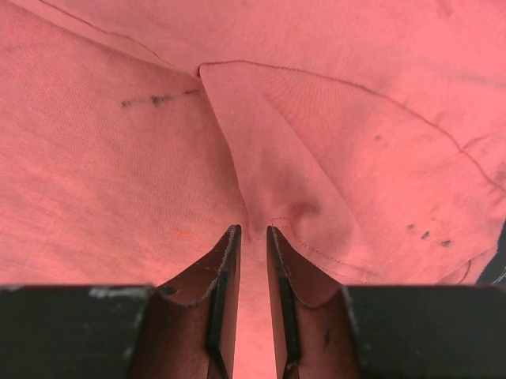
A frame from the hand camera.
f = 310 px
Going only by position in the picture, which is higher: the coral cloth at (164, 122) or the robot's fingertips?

The coral cloth at (164, 122) is higher in the picture.

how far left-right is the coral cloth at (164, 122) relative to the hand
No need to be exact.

About 0.04 m to the left, I think.

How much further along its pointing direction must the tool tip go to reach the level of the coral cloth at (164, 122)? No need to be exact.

0.04 m.

